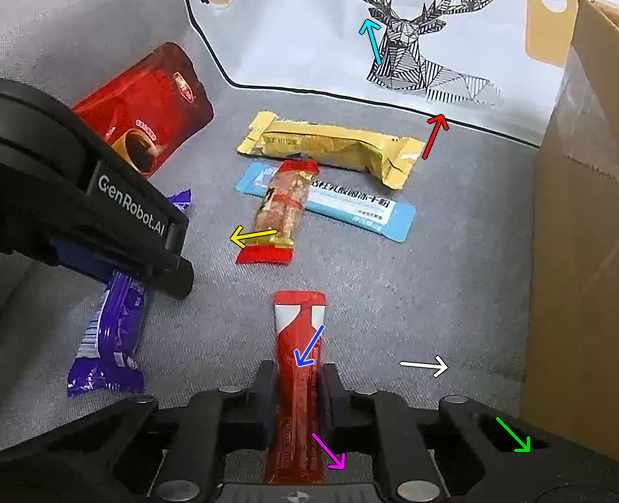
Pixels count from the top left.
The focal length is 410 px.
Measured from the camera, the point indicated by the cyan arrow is 38.2 cm away.
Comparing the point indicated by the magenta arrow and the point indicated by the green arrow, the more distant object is the point indicated by the magenta arrow.
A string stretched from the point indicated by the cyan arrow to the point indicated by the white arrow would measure 36.2 cm.
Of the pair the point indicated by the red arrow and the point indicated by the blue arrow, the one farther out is the point indicated by the red arrow.
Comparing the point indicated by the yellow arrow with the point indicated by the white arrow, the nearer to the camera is the point indicated by the white arrow.
